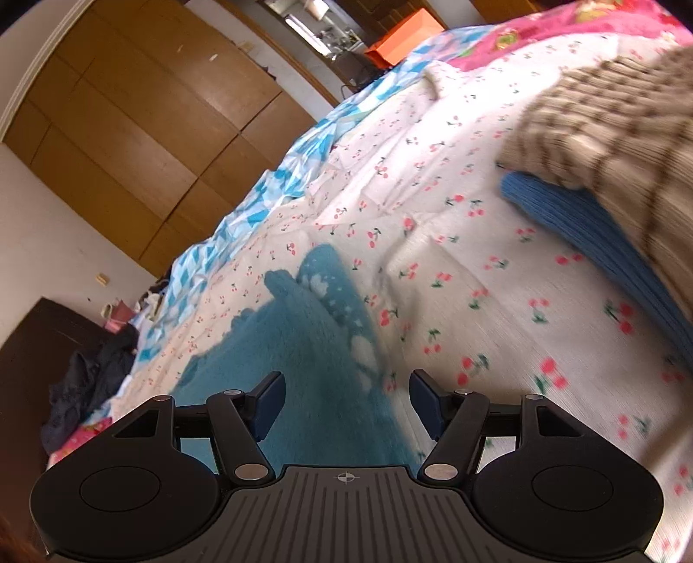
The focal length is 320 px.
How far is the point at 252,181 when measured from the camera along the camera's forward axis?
201.3cm

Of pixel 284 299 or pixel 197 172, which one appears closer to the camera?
pixel 284 299

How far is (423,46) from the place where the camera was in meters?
0.66

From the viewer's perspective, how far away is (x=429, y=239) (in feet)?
0.65

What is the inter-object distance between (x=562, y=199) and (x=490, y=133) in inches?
5.90

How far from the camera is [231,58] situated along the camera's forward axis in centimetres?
154.5

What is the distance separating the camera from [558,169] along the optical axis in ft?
0.35

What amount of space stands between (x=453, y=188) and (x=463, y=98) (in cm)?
14.6

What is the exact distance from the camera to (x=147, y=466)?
0.05 meters

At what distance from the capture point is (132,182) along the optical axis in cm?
175.6

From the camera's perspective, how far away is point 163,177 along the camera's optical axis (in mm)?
1818

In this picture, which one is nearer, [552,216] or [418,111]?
[552,216]

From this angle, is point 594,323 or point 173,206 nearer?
point 594,323

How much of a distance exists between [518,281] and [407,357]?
7.3 cm

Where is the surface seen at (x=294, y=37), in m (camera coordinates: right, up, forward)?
(-0.616, 2.973, 2.734)

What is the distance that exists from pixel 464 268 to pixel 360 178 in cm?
24.3

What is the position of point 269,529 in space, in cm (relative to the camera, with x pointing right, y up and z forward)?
(-1.3, -3.7, 4.2)

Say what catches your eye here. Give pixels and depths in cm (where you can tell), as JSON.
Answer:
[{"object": "bedspread", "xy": [498, 329], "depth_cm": 13.0}, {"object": "brown striped knit", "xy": [615, 121]}, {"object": "folded blue knit", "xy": [585, 234], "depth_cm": 10.9}]
